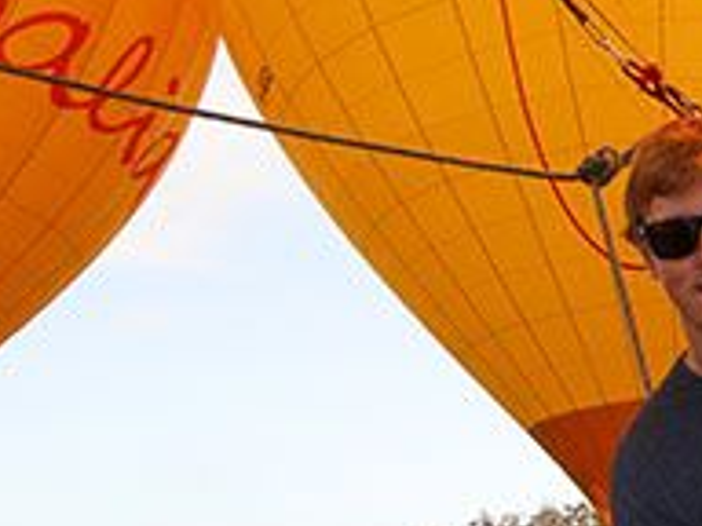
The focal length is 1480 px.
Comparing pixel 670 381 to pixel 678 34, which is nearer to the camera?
pixel 670 381

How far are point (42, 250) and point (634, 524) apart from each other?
35.9 feet

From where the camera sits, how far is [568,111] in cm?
960

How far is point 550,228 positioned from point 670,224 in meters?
8.13

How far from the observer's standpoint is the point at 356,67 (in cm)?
1041

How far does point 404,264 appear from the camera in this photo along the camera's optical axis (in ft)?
37.9

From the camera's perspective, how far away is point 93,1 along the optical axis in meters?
11.3

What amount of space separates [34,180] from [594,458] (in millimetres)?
4839

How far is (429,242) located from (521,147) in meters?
1.56

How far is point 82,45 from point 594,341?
4.33 meters

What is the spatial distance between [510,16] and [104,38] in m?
3.41

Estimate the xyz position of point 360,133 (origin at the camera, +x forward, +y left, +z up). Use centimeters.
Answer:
(1061, -8, 92)

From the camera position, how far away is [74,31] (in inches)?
440

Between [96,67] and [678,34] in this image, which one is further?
[96,67]

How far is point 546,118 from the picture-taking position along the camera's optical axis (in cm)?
968

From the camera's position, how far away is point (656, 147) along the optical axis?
2239 millimetres

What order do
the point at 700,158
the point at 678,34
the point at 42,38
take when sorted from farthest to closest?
the point at 42,38, the point at 678,34, the point at 700,158

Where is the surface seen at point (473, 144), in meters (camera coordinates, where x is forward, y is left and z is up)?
(9.92, -0.83, 0.79)

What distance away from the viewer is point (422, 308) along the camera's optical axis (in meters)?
11.8

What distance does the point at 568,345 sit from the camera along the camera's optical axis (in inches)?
422

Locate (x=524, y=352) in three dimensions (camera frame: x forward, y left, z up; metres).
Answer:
(11.02, -1.31, -0.67)

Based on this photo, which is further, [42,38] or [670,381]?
[42,38]

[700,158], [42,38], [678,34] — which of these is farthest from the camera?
[42,38]
